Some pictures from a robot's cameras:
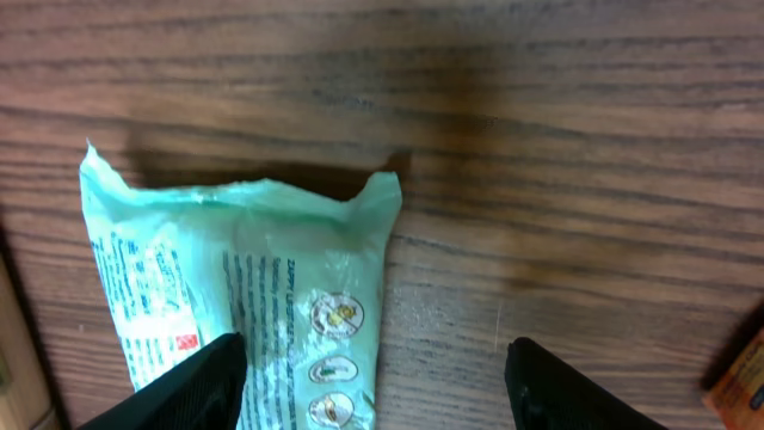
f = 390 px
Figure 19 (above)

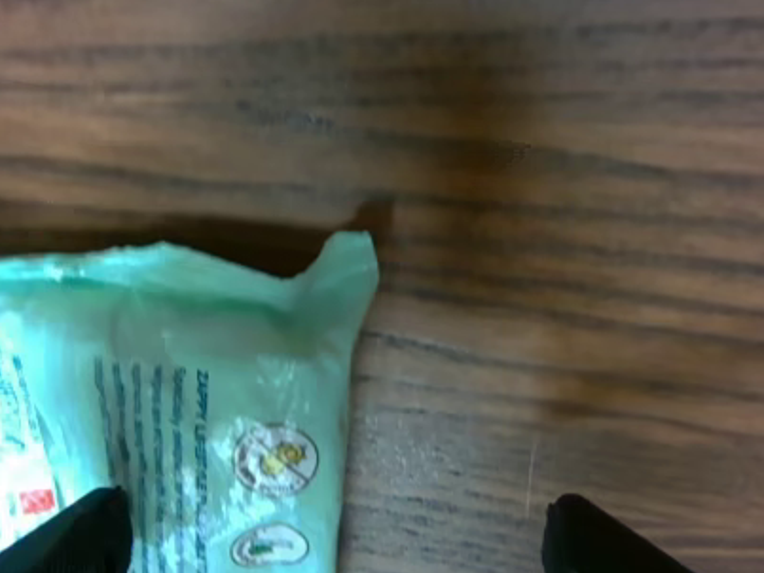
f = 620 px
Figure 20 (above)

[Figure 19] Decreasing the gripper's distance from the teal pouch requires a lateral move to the left.
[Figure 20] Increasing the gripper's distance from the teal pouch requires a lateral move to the right.
